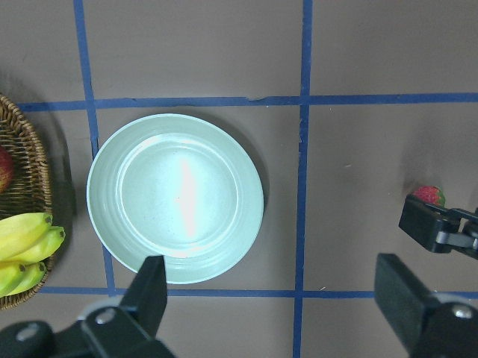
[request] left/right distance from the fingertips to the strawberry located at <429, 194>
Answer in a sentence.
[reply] The side-to-side move that centers the gripper on the strawberry located at <429, 194> is 18 centimetres right.
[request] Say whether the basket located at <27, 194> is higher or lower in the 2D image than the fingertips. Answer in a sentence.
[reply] The basket located at <27, 194> is higher in the 2D image.
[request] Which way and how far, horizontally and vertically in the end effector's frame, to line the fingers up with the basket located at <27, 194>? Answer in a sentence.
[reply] The sideways and vertical offset from the gripper's axis to the basket located at <27, 194> is 28 centimetres left and 3 centimetres down.
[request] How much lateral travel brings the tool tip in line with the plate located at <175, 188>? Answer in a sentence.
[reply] Lining my fingers up with the plate takes a sideways move of 10 centimetres left.
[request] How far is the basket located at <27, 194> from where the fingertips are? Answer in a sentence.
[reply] The basket lies roughly 37 centimetres from the fingertips.
